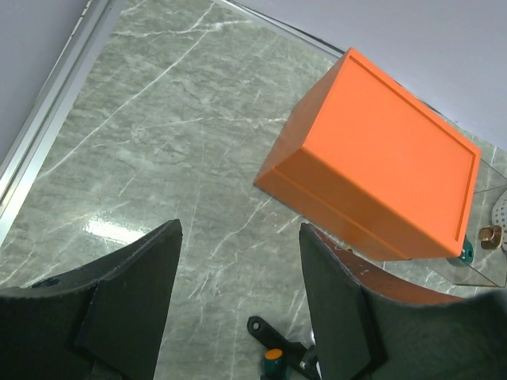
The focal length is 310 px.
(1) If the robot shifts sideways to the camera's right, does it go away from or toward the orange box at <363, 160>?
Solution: toward
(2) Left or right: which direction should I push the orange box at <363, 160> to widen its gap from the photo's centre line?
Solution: right
